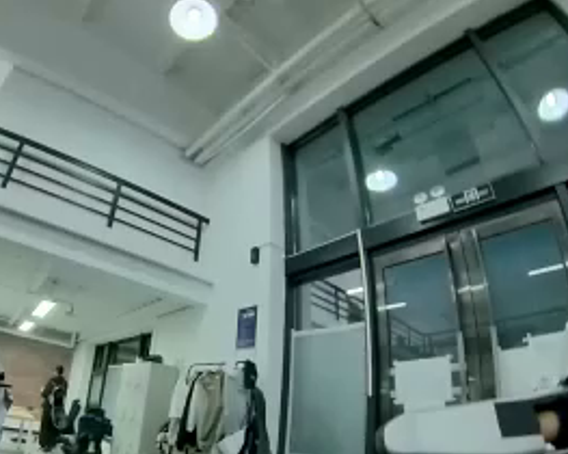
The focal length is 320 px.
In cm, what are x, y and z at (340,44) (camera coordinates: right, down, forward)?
(72.9, -213.8, 387.6)

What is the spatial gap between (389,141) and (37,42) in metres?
4.690

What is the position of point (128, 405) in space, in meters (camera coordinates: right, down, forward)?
(-2.026, 2.415, 3.630)

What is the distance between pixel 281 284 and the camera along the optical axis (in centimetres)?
375.5

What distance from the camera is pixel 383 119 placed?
405.4 cm

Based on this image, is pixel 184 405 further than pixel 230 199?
No

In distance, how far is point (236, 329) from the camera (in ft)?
11.880

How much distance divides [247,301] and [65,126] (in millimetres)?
3283

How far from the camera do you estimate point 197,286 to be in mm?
4125

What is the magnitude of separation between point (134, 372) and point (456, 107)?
16.468 ft

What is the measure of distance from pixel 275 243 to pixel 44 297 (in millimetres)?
3551

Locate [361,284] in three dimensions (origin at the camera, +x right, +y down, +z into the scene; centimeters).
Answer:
(77.9, 54.6, 330.4)

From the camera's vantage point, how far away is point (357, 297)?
3.278m

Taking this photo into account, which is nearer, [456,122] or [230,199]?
[456,122]

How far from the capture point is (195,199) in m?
4.949

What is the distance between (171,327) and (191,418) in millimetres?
1915

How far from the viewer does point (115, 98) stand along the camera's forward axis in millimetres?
4271

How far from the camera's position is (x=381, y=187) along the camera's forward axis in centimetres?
370.7

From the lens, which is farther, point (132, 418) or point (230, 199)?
point (230, 199)

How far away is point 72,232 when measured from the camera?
297.3cm

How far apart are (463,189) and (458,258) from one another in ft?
2.307
